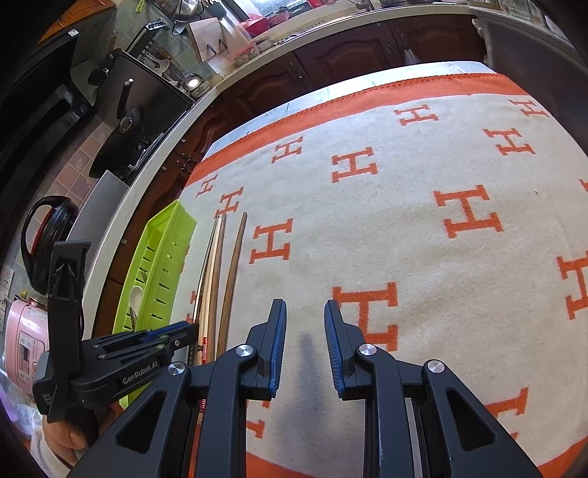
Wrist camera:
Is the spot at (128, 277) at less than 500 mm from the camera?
yes
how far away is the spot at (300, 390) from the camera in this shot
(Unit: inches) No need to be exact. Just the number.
5
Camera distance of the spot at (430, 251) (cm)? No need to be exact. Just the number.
14
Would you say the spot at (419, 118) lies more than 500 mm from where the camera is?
no
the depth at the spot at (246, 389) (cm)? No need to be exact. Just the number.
7
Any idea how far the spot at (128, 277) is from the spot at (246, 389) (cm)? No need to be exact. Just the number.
35
